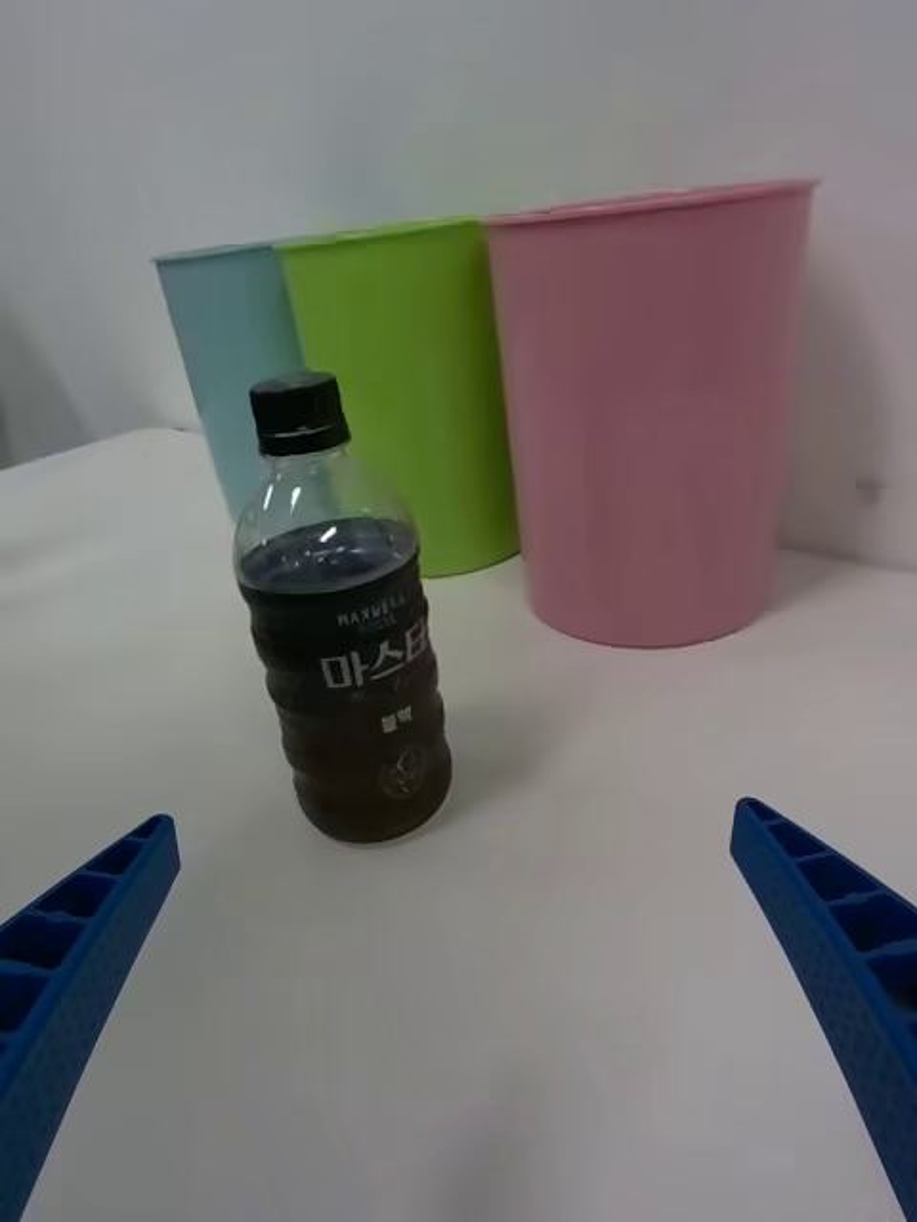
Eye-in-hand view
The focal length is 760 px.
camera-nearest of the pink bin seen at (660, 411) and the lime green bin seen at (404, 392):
pink bin
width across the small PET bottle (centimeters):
6
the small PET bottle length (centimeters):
19
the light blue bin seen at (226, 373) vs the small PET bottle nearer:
small PET bottle
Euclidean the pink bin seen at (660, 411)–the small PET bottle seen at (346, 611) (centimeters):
19
